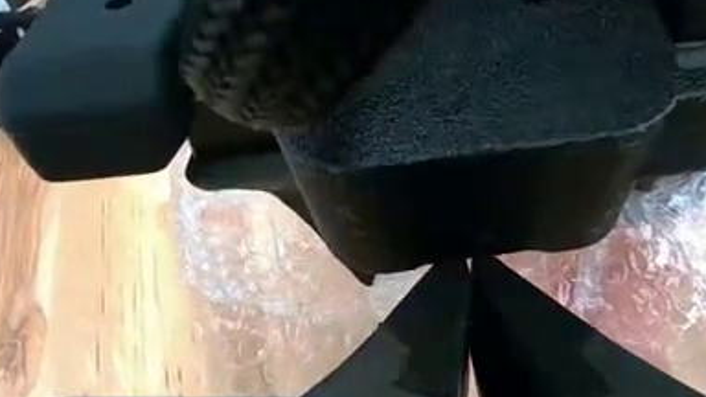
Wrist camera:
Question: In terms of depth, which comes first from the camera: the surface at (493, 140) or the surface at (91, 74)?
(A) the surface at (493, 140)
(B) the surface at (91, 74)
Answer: (A)

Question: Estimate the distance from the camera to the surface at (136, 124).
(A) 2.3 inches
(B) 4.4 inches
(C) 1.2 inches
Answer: (B)

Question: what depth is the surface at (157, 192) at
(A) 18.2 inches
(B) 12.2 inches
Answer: (B)

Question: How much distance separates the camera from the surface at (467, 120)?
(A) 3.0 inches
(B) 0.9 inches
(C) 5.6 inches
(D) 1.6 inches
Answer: (A)

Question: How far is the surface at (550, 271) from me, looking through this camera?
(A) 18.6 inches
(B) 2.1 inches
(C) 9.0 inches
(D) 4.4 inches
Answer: (C)

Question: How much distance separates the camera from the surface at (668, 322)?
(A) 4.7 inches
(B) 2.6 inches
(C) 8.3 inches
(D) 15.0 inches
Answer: (C)

